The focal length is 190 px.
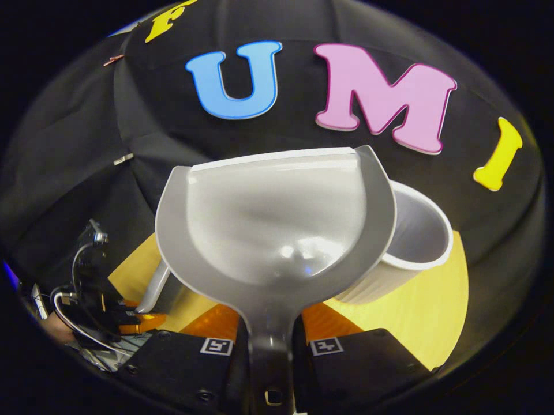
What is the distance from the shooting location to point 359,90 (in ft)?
1.073

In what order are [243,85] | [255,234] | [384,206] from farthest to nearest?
[243,85] > [255,234] > [384,206]

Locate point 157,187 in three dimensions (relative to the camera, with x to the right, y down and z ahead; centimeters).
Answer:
(-59.4, -12.1, 77.9)

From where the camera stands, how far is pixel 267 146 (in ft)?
1.955

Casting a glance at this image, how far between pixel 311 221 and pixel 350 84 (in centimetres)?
41.9

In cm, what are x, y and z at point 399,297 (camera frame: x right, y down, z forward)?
(32.0, 25.9, 34.2)

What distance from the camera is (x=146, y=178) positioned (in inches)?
28.81

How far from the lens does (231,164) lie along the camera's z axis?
17.6cm

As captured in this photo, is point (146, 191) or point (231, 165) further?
point (146, 191)

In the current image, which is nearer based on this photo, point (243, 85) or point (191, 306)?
point (191, 306)

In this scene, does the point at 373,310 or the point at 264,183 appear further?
the point at 373,310

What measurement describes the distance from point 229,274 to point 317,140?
494mm

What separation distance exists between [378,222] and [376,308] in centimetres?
37.0

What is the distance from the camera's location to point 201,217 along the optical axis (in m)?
0.168

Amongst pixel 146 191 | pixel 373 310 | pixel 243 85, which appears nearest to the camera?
pixel 373 310

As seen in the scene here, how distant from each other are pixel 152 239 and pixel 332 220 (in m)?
0.645

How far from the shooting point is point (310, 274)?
0.461ft

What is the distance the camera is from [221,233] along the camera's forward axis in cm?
16.3

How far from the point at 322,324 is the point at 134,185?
3.293 feet

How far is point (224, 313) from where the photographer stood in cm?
9.7

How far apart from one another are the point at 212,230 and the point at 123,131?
2.790 ft

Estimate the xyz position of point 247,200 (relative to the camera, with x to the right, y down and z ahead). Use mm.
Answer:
(-27, -8, 168)

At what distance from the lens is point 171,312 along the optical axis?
0.326 meters
